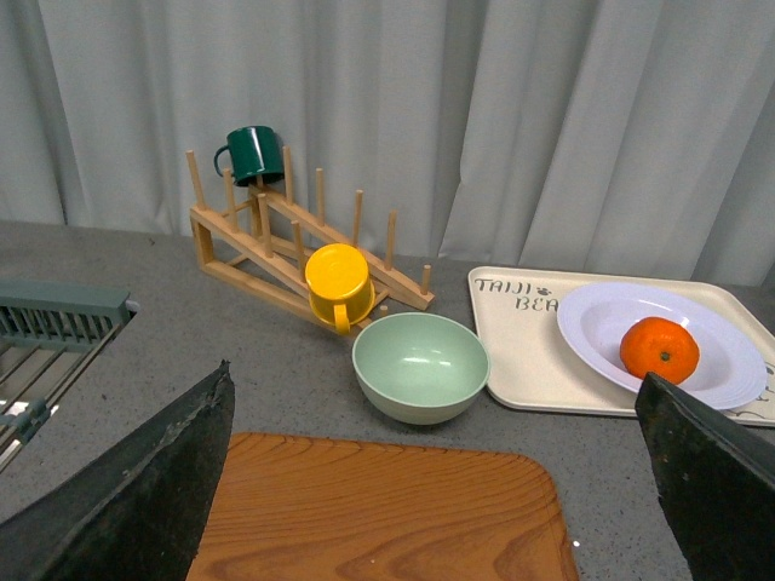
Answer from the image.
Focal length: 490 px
Under 60 cm from my fingertips to the wooden board at (308, 507)? -> yes
